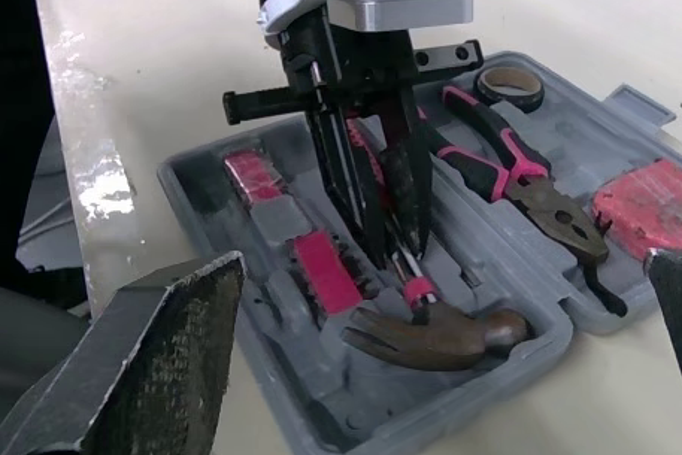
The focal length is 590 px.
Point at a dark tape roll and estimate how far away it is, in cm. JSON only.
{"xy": [517, 85], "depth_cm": 35.9}
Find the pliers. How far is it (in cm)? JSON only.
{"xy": [520, 181], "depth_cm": 29.9}
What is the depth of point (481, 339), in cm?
22.9
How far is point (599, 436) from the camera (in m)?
0.213
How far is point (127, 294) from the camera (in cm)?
7.3
